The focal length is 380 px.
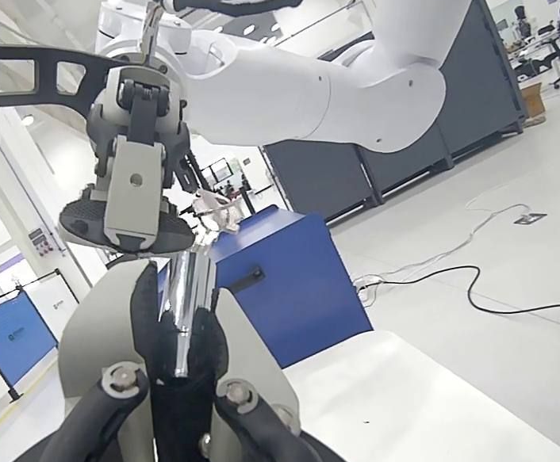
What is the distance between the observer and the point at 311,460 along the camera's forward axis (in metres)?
0.074

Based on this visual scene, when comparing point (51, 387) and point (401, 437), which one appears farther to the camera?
point (51, 387)

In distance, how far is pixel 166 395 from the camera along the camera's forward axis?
10.1cm

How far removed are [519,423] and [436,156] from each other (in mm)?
4595

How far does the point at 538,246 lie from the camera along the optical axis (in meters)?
2.126

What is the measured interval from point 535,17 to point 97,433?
29.289 ft

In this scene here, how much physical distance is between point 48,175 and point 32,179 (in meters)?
0.392

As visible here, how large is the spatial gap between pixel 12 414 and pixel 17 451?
118.2cm

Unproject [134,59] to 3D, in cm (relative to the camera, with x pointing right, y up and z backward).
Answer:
(-9.2, 11.0, -24.5)

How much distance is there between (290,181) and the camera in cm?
449.5

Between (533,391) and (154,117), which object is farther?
(533,391)

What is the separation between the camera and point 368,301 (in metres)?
2.366

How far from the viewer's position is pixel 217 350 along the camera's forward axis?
0.347 feet

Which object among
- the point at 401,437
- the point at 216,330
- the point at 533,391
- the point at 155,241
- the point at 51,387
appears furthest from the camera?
the point at 51,387

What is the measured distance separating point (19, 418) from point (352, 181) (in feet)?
13.780

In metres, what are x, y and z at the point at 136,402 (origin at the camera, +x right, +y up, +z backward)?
(-0.032, -0.040, -0.080)

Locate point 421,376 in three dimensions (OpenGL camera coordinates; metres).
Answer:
(0.177, -0.181, -0.500)

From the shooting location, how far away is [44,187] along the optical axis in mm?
5796

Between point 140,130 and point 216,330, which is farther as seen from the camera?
point 140,130

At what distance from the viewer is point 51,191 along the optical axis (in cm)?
592.3

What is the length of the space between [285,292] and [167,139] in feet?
1.789

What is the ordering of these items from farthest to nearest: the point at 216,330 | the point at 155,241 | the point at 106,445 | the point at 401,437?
the point at 401,437 → the point at 155,241 → the point at 216,330 → the point at 106,445

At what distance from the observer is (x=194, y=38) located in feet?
1.094
